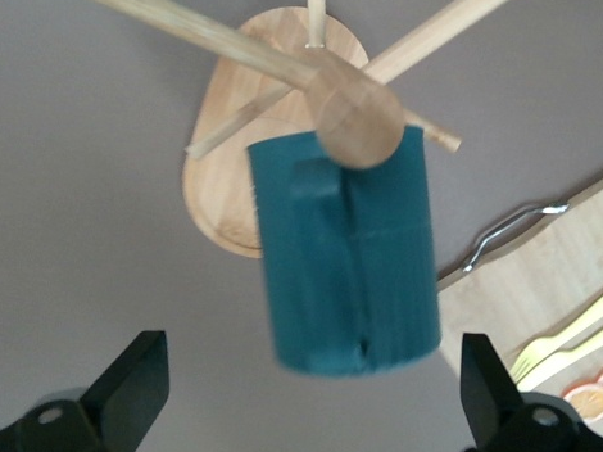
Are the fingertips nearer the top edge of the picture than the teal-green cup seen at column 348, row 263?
nope
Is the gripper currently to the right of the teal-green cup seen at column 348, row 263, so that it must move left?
nope
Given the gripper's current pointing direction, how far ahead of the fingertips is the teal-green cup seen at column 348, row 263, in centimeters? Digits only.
0.9
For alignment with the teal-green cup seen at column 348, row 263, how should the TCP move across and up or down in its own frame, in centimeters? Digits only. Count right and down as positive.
[1.1, -3.1]
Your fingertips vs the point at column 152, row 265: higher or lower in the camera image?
lower
